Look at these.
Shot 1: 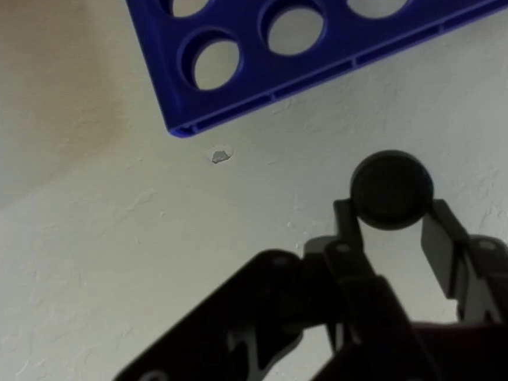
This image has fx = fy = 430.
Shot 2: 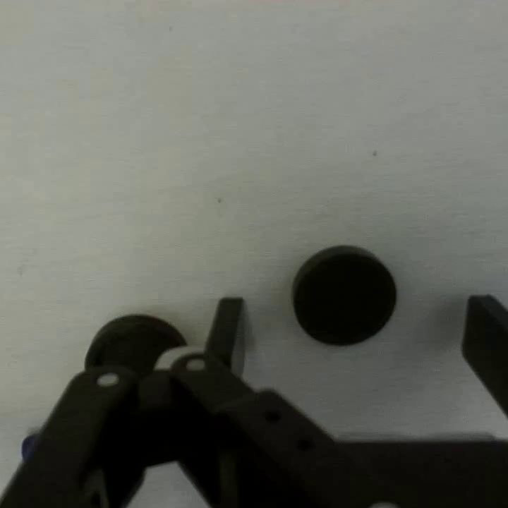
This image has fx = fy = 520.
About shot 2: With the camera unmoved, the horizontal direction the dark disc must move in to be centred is left.
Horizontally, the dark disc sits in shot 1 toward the right.
